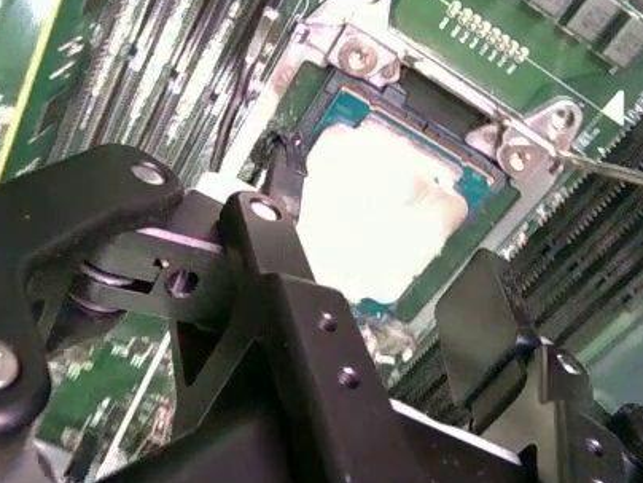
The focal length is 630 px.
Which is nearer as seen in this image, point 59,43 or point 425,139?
point 59,43

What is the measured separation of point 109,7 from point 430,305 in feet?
0.377

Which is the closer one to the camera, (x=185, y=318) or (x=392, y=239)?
(x=185, y=318)

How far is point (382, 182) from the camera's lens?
0.157m

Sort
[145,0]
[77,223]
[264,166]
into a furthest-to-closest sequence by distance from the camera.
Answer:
[264,166], [145,0], [77,223]

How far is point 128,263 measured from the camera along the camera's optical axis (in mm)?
101

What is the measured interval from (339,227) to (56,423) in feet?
0.436

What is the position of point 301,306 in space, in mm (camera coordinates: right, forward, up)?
(-3, 87, -9)

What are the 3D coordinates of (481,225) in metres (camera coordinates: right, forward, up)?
(0.044, 0.171, 0.004)

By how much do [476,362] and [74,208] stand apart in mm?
85

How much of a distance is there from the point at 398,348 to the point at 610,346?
0.214 feet

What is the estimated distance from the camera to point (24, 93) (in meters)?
0.124

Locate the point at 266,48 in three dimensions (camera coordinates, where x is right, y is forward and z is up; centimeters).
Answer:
(-1.3, 14.9, 4.5)

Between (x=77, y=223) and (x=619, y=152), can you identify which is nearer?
(x=77, y=223)

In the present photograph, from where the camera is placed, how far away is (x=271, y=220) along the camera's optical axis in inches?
4.43

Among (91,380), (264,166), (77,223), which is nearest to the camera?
(77,223)

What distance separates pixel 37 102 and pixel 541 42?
112 mm

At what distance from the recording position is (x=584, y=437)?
0.309ft

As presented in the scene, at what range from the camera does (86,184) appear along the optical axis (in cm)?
9.7

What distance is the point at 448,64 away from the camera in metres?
0.150

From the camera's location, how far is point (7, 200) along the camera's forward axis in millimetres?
86

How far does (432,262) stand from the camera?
0.178m
